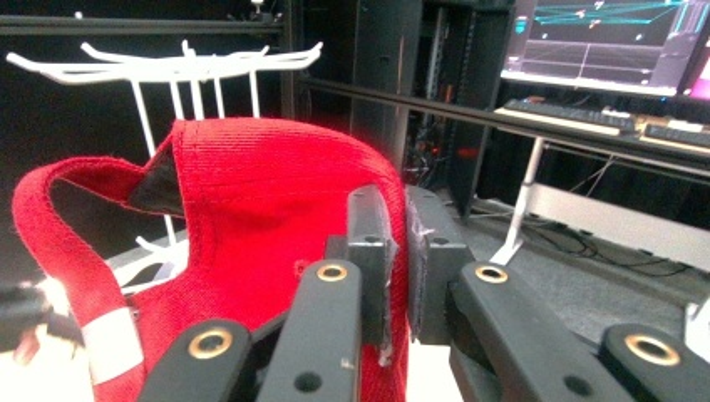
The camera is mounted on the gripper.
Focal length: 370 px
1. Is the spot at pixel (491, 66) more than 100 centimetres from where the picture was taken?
yes
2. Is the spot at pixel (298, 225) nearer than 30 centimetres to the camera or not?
yes
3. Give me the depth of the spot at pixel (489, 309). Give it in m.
The spot at pixel (489, 309) sits about 0.06 metres away.
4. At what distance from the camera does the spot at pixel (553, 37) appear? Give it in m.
1.39 metres or so.
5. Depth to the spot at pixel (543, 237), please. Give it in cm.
That's 199 centimetres.
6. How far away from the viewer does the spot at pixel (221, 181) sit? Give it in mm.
143 millimetres.
